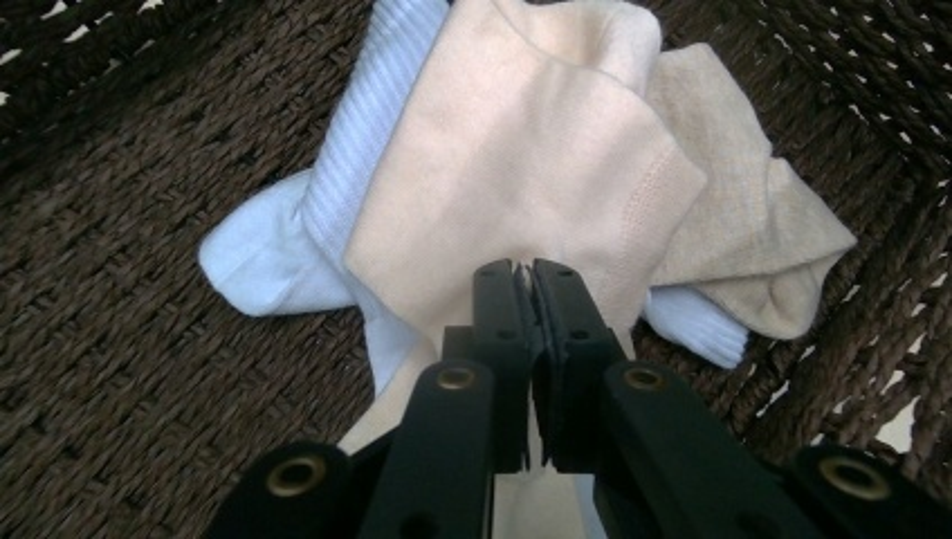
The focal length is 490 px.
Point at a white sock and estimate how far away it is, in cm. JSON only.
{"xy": [688, 320], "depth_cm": 17.3}
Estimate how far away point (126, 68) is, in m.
0.164
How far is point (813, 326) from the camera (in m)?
0.188
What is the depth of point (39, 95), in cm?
15.3
